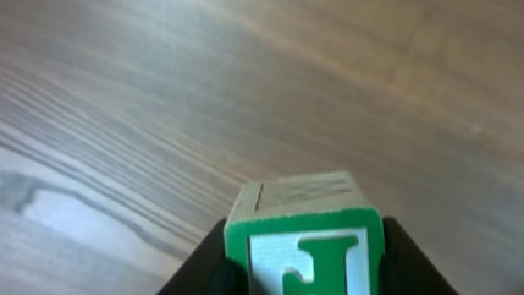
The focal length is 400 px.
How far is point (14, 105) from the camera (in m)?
0.406
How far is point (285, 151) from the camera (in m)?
0.412
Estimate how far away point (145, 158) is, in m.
0.410
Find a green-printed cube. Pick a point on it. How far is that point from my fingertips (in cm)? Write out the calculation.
Where the fingertips would meet: at (306, 240), depth: about 9.5 cm
Green-printed cube: at (303, 231), depth: about 7.4 cm
Ahead = object depth - fingertip depth = 7.4 - 9.5 = -2.1 cm
Right of the fingertips: about 0.0 cm
Down from the fingertips: about -0.9 cm
Distance = sqrt(ahead^2 + right^2 + down^2) = sqrt((-2.1)^2 + 0.0^2 + (-0.9)^2) = 2.3 cm
